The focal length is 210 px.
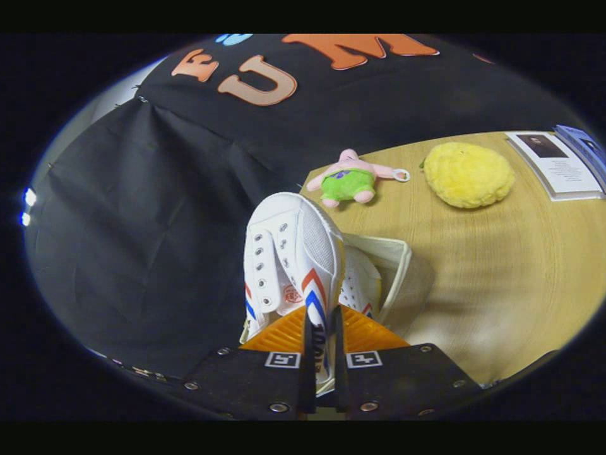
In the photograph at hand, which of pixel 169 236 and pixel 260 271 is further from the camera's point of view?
pixel 169 236

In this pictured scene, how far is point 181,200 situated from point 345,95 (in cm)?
79.8

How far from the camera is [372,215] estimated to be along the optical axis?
452 millimetres

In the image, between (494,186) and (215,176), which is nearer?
(494,186)

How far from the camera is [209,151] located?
2.779 feet

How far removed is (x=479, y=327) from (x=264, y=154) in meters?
1.037

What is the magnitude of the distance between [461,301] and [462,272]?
55 millimetres

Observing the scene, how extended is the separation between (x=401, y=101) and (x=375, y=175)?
330mm

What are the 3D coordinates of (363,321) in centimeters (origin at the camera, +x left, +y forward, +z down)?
(-3.5, 10.8, 6.4)

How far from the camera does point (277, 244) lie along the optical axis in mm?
149

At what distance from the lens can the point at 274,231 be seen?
156mm

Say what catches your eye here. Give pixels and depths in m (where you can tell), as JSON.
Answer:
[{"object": "white canvas shoe", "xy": [293, 258], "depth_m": 0.133}, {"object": "open beige box", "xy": [398, 265]}]

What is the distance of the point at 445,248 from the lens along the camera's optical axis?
0.949 feet

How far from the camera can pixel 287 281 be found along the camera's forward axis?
143mm

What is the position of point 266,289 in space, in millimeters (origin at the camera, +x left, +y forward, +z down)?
(27, 141, 51)

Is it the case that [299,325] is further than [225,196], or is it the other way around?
[225,196]

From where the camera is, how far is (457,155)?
25.0 cm

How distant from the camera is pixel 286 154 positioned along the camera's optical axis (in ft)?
2.928
